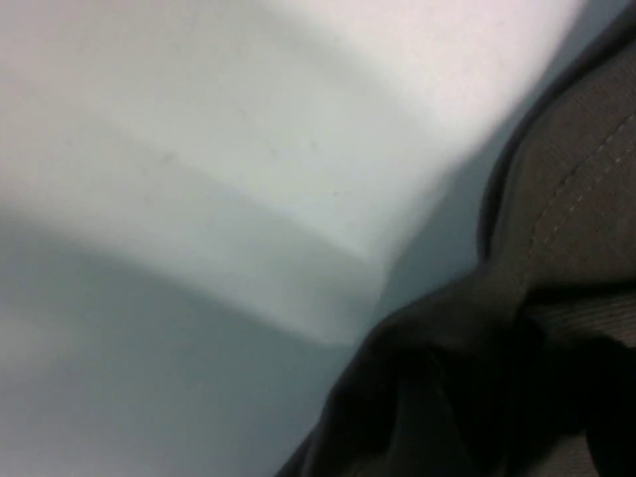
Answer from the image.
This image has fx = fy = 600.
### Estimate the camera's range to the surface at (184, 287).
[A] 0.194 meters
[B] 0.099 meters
B

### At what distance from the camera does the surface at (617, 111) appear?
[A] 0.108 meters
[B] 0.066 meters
A

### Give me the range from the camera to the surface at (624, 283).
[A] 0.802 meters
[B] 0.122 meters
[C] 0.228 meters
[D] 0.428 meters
B

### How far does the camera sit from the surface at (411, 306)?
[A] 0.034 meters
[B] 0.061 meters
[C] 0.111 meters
C

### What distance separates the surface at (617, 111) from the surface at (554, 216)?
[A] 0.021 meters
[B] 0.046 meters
A

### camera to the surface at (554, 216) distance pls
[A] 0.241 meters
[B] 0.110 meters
B

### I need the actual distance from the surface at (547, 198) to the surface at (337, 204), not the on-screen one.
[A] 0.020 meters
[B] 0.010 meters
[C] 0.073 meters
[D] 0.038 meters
D

